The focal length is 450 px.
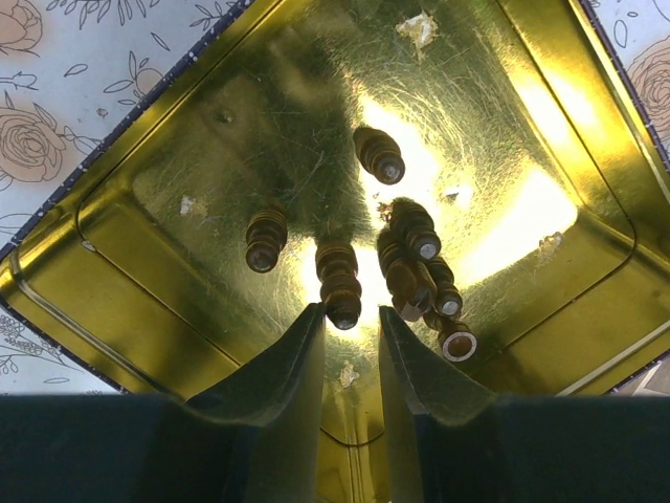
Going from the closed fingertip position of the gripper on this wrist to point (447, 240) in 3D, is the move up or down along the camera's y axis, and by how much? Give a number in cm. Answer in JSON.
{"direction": "up", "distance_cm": 2.5}

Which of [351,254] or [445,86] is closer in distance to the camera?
[445,86]

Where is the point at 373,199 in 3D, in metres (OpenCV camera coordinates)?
(0.015, -0.020, 0.175)

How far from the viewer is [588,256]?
18.7cm

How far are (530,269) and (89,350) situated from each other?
169 mm

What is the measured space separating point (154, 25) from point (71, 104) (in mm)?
40

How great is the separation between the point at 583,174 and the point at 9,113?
0.21 metres

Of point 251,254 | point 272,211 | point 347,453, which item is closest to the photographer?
point 251,254

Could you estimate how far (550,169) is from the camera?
0.17 m

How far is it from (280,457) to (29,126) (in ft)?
0.51

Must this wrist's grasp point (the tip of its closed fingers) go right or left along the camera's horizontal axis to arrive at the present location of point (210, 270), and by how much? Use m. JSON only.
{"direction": "left", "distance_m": 0.056}

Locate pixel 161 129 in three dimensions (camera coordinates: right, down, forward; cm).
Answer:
(-6.0, -4.3, 16.0)

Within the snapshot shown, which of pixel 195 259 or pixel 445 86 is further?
pixel 195 259

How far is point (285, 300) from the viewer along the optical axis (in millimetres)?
192

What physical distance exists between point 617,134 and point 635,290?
0.07 m

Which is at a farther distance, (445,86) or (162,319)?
(162,319)

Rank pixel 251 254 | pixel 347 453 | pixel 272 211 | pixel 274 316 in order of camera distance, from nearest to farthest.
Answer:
pixel 251 254 → pixel 272 211 → pixel 274 316 → pixel 347 453

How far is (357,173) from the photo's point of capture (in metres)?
0.17

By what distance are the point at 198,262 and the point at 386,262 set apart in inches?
2.95

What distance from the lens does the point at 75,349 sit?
139 mm

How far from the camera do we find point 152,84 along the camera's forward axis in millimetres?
158

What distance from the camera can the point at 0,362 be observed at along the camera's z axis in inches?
7.91

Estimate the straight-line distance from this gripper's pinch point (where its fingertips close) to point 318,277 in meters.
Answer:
0.03

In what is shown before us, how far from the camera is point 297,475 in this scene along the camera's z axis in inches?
3.46

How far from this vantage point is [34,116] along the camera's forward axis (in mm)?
161

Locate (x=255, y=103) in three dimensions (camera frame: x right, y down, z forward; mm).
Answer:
(-27, -51, 158)

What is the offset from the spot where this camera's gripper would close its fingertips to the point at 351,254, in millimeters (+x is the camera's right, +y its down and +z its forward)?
(0, -19, 30)
